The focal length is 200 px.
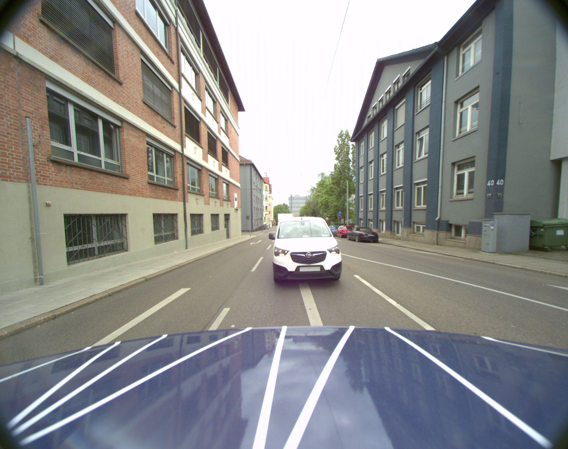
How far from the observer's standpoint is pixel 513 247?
9.35m

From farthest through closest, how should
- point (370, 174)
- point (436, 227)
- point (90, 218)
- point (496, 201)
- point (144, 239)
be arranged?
1. point (370, 174)
2. point (436, 227)
3. point (496, 201)
4. point (144, 239)
5. point (90, 218)

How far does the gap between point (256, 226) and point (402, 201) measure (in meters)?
31.0

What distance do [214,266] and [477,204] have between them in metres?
14.0

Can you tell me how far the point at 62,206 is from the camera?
19.1 ft

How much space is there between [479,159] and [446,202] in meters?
3.05

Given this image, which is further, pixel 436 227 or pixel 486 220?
pixel 436 227

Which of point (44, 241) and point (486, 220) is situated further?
point (486, 220)

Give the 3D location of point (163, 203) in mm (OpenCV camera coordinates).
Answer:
(-6460, -1216, 10609)

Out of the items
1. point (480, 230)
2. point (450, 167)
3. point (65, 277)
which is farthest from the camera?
point (450, 167)

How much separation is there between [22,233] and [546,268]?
16.0 m

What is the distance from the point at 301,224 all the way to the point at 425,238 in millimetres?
12968

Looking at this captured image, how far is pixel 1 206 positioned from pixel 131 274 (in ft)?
11.2

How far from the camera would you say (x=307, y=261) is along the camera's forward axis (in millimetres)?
4583

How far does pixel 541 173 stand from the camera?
985cm

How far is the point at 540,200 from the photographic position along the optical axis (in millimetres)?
9923

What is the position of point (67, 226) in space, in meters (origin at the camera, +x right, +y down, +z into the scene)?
(-6.55, -0.02, 6.01)

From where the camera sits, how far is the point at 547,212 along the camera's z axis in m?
10.0

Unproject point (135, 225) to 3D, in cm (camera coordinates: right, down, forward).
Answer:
(-643, -3, 855)

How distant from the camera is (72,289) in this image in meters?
5.34

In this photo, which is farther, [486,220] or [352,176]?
[352,176]

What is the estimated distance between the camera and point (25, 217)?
16.3 ft

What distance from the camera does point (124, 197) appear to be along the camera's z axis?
8.10 meters
